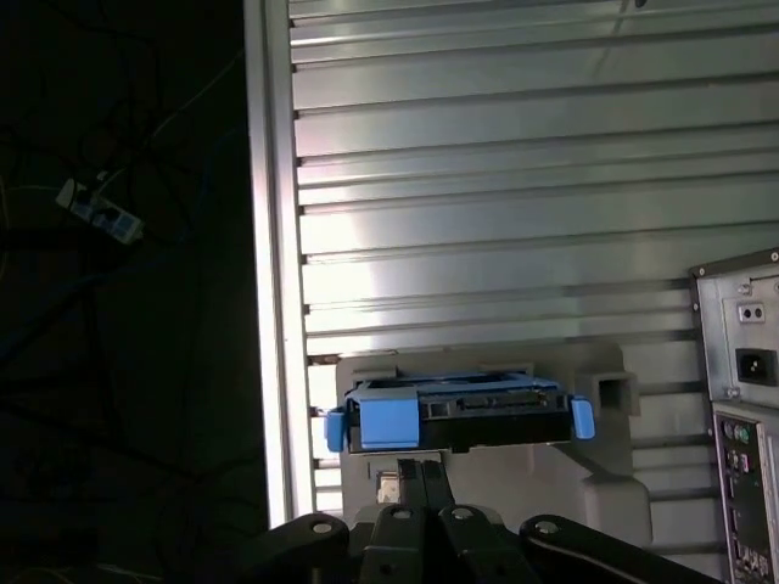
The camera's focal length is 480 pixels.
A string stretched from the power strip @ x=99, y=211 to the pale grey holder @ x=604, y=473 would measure 135 cm.
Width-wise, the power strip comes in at 8 cm.
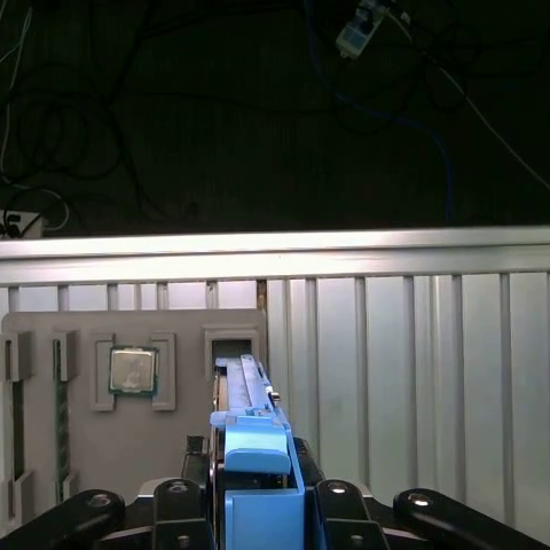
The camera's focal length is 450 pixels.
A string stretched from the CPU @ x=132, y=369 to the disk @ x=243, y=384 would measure 17 cm.
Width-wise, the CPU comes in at 4 cm.
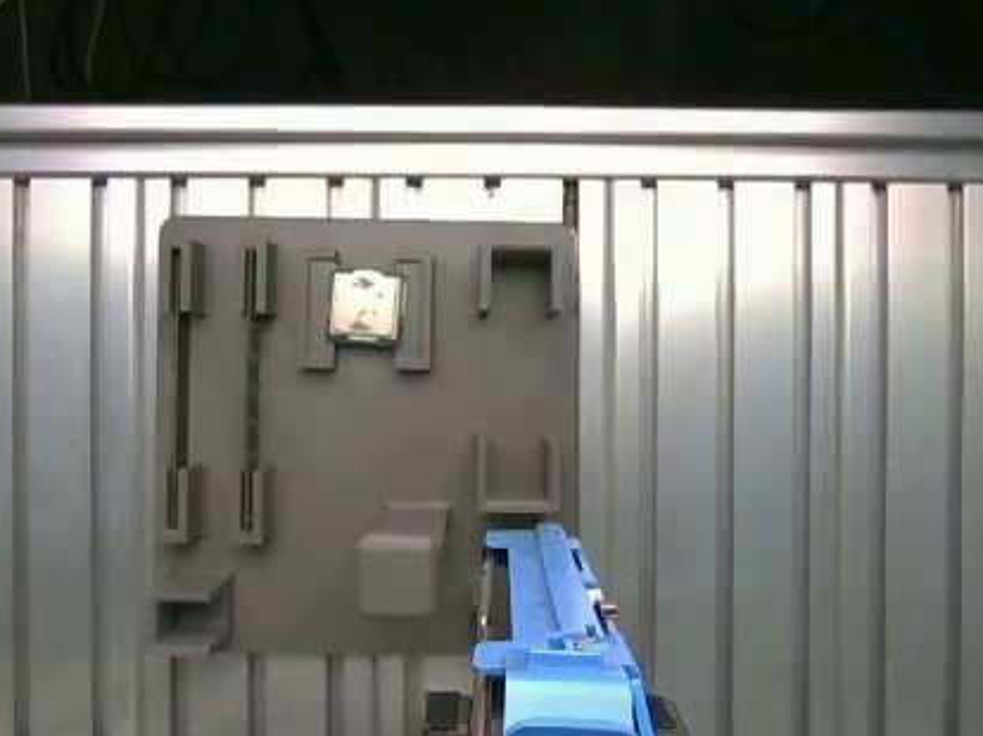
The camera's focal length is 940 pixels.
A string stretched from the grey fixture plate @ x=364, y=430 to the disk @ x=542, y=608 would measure 31 cm.
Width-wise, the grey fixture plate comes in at 20 cm.
